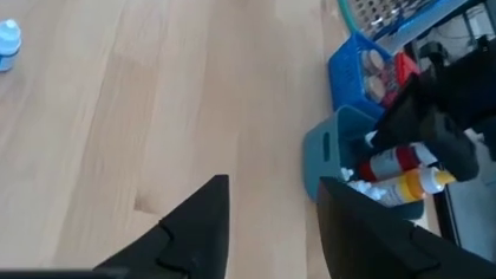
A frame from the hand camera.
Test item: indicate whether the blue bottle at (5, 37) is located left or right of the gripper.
left
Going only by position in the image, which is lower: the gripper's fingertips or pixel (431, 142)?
the gripper's fingertips
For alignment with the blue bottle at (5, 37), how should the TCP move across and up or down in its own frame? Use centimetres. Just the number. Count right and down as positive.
[-16.2, -2.4]
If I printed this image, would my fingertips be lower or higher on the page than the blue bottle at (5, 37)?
lower
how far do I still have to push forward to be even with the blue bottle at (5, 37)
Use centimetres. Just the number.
15.2
